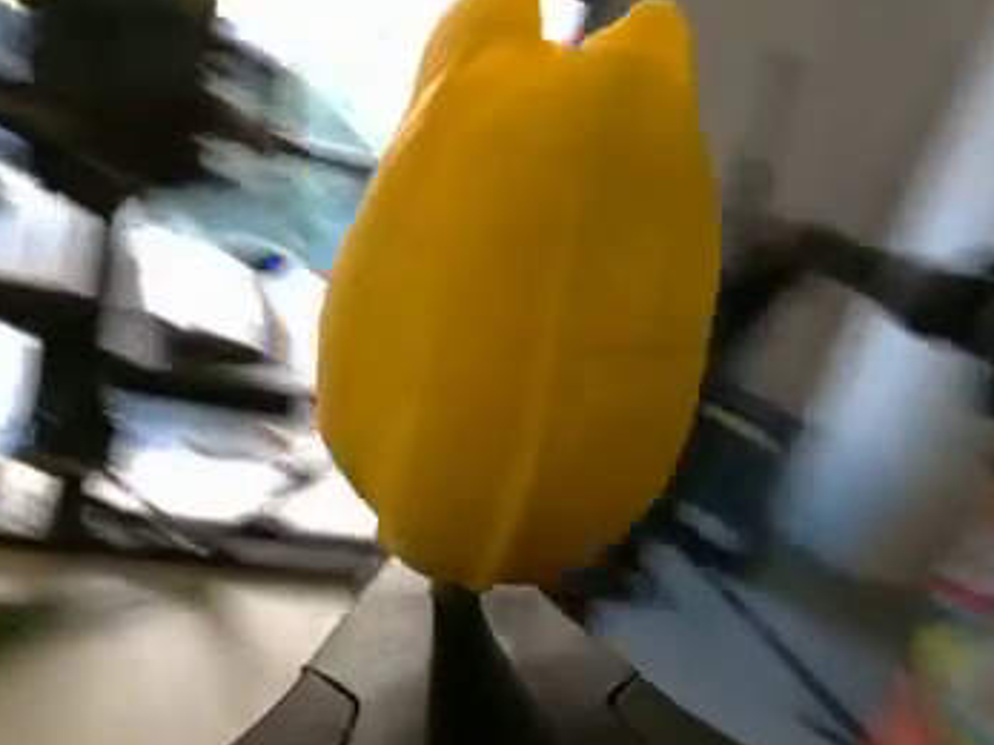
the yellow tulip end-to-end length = 2 inches
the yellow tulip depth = 3 inches
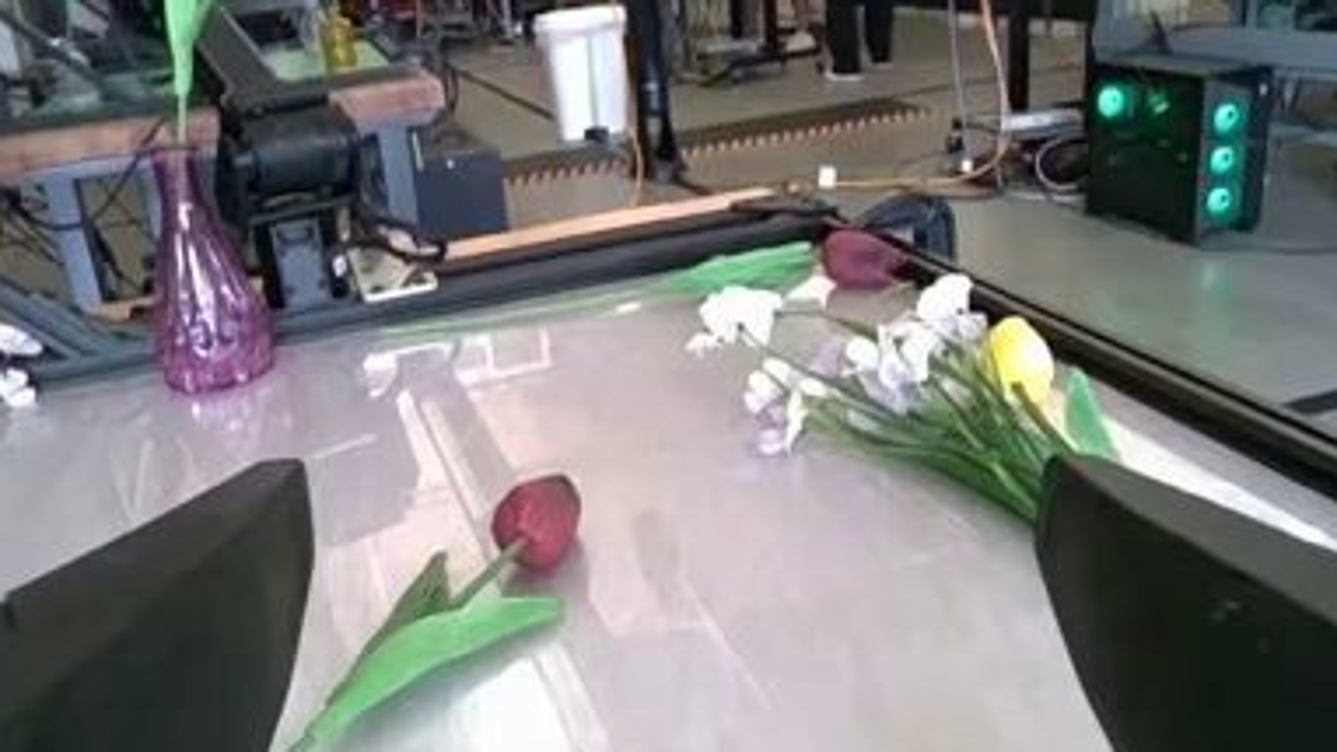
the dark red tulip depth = 17 inches
